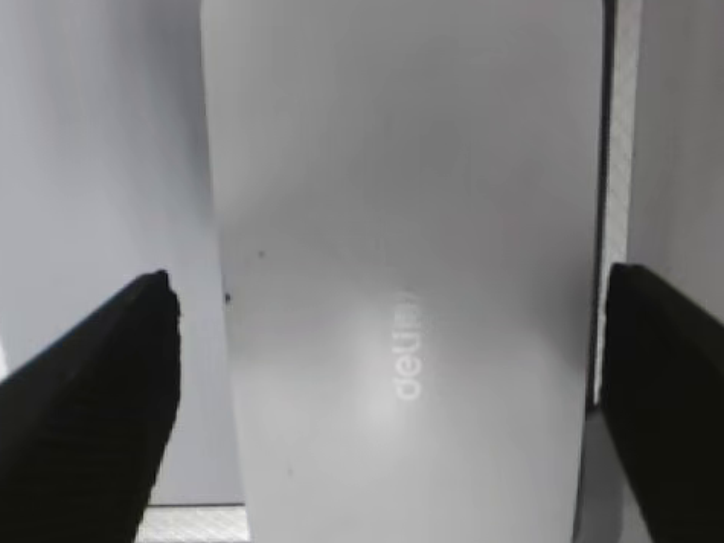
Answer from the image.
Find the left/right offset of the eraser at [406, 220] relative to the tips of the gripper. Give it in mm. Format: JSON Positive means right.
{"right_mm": 3}
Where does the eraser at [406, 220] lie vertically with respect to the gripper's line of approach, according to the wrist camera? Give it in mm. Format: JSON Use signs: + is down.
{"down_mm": -14}
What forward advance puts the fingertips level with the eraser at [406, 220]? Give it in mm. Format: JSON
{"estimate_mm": 7}
